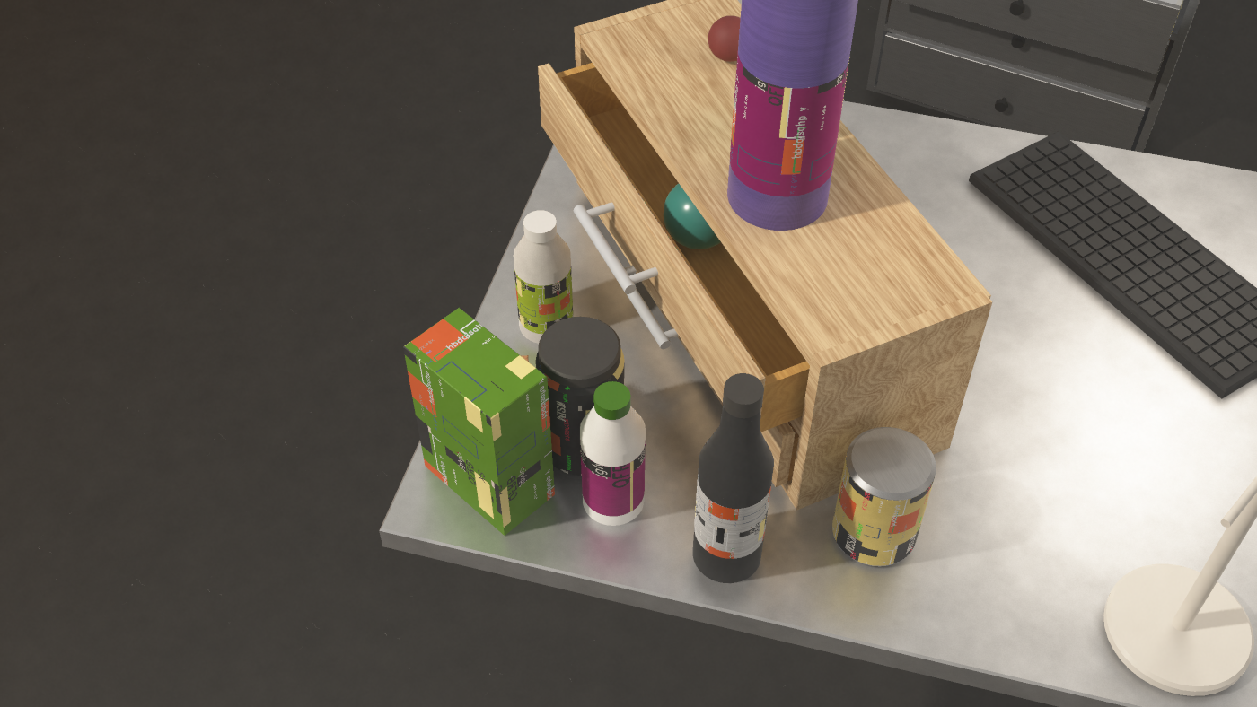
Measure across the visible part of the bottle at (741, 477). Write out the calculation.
Real span ≈ 5.9 cm
Edge pixels: (697, 475), (772, 480)
Span in the image = √((772 - 697)² + (480 - 475)²) = 75 px
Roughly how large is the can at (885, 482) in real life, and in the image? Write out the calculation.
Real span ≈ 12.3 cm
Edge pixels: (866, 563), (899, 429)
Span in the image = √((899 - 866)² + (563 - 429)²) = 138 px
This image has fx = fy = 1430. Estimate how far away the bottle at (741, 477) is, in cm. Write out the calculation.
Distance = focal length · real span / span in the image = 1430 · 5.9 / 75 = 112.5 cm
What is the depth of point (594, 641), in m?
2.242
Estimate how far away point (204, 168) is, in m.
2.941
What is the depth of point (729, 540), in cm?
117.4
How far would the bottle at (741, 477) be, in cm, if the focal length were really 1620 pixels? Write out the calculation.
Distance = focal length · real span / span in the image = 1620 · 5.9 / 75 = 127.4 cm
